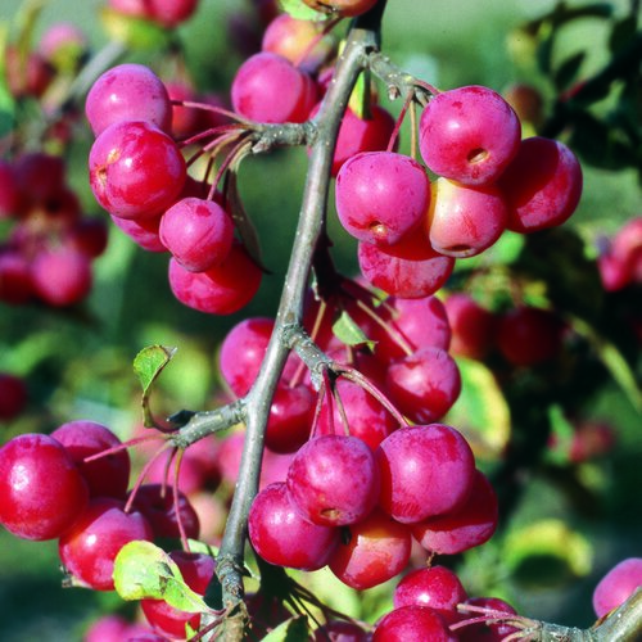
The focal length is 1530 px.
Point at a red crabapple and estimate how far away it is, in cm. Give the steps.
Location: (424, 471)
Edges: (387, 511), (460, 434)
Apparent size = sqrt((460 - 387)^2 + (511 - 434)^2) = 106 px
Actual size ≈ 3.0 cm
Depth = focal length * actual size / apparent size = 1530 * 3.0 / 106 = 43.3 cm
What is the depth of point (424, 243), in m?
0.47
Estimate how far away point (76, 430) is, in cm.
48.8
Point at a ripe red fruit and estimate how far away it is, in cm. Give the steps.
Location: (469, 135)
Edges: (419, 131), (520, 138)
Apparent size = sqrt((520 - 419)^2 + (138 - 131)^2) = 101 px
Actual size ≈ 2.9 cm
Depth = focal length * actual size / apparent size = 1530 * 2.9 / 101 = 43.9 cm
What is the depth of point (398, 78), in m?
0.46
